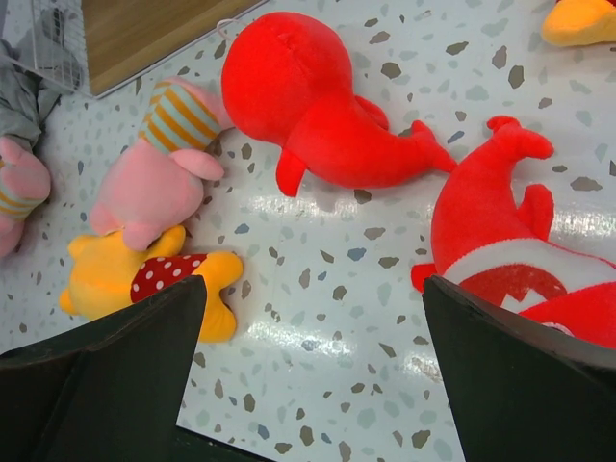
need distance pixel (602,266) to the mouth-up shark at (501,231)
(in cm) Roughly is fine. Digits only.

6

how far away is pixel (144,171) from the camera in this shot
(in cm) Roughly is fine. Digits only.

38

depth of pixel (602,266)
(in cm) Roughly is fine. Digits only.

23

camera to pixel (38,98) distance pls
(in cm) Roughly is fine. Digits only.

56

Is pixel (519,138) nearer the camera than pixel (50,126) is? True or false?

true

